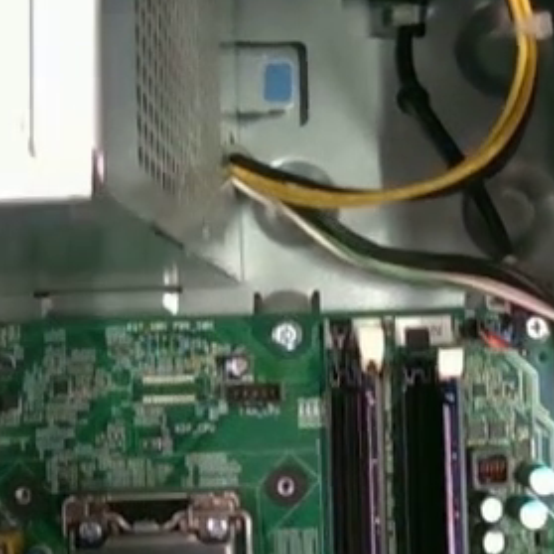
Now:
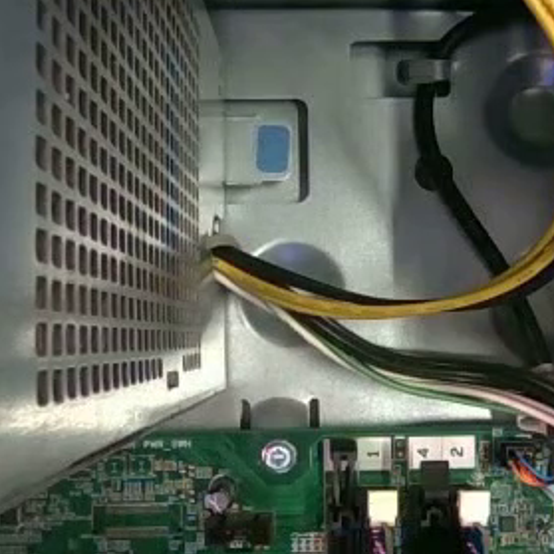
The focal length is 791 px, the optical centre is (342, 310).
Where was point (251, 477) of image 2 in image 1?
[263, 353]
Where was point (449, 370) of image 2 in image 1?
[429, 259]
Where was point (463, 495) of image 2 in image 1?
[441, 353]
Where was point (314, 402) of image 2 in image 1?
[315, 293]
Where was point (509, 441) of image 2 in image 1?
[479, 318]
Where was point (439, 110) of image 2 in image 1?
[417, 48]
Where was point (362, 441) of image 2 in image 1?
[356, 321]
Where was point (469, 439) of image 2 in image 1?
[446, 320]
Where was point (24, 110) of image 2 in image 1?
out of view
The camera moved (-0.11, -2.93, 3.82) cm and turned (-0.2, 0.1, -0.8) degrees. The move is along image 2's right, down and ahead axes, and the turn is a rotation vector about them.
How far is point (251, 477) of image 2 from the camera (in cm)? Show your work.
Same point in image 1: (263, 353)
Lens distortion: small
With the camera's turn undone = (263, 353) rotated by (0.2, -0.1, 0.8) degrees = (261, 349)
Shift in y = 349 - 477 = -128 px
Pixels from centre = 349 - 310 = 39 px
Depth = (focal length * move down - pixels from centre * move ahead) / shift = (791 * (-2.93) - 39 * 3.82) / (-128) = (-2317.63 - 148.98) / (-128) = -2466.61 / (-128) = 19.3 cm
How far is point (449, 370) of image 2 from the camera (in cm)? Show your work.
Same point in image 1: (429, 259)
Lens distortion: small
With the camera's turn undone = (429, 259) rotated by (0.2, -0.1, 0.8) degrees = (428, 257)
Shift in y = 257 - 370 = -113 px
Pixels from centre = 257 - 310 = -53 px
Depth = (focal length * move down - pixels from centre * move ahead) / shift = (791 * (-2.93) - (-53) * 3.82) / (-113) = (-2317.63 - (-202.46)) / (-113) = -2115.17 / (-113) = 18.7 cm
